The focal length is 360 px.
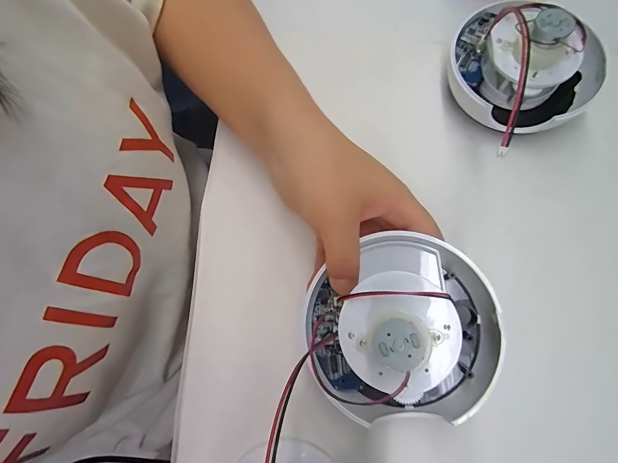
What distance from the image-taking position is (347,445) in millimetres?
227

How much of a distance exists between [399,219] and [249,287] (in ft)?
0.385

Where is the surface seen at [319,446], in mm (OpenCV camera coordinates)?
(7, 138, 229)

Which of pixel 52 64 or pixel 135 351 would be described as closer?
pixel 52 64

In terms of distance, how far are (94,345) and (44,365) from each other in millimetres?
26

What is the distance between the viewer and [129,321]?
230mm

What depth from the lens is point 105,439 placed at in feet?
1.033

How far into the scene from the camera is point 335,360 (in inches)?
8.47

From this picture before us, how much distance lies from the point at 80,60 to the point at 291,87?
11.4 cm

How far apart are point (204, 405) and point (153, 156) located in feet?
0.535

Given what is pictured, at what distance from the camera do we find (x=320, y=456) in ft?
0.744

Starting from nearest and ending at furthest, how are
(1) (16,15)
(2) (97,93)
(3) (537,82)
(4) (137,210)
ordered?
1. (1) (16,15)
2. (2) (97,93)
3. (4) (137,210)
4. (3) (537,82)

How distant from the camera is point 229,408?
0.771ft

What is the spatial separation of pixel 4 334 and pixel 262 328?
14.2 cm

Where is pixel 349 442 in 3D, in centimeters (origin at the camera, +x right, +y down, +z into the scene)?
(2.6, 13.4, 22.8)

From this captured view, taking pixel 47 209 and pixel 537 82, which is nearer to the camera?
pixel 47 209

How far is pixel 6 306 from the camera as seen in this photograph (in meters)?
0.167

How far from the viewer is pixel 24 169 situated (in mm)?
165

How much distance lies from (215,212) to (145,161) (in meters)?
0.068

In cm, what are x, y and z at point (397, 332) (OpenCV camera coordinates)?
(4.2, 4.8, 17.0)

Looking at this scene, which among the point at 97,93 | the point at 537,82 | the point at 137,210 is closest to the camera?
the point at 97,93

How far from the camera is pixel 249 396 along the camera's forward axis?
23.9 cm
